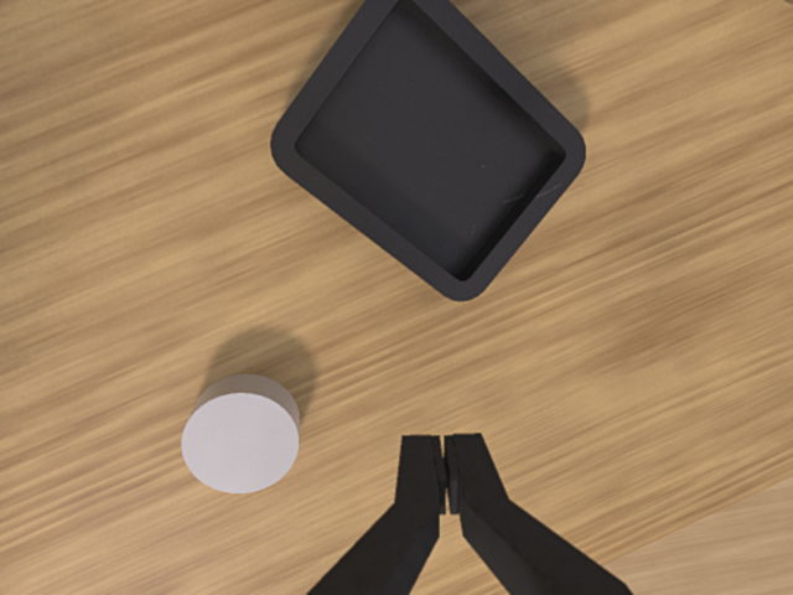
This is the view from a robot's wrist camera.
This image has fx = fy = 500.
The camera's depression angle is 72 deg.
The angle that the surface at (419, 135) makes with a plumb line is 90 deg.
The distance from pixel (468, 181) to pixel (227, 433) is 125 mm.
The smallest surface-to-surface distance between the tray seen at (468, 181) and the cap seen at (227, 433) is 66 mm.
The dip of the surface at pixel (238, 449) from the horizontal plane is 0 deg.
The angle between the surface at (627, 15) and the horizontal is 0 deg.
